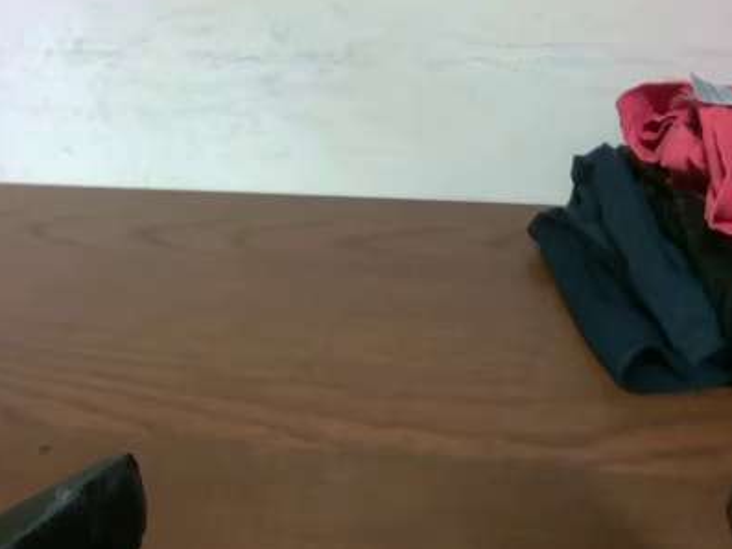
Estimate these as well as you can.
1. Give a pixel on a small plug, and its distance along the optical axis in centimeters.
not in frame
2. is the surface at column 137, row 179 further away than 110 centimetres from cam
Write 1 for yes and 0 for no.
0
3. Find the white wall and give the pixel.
column 308, row 65
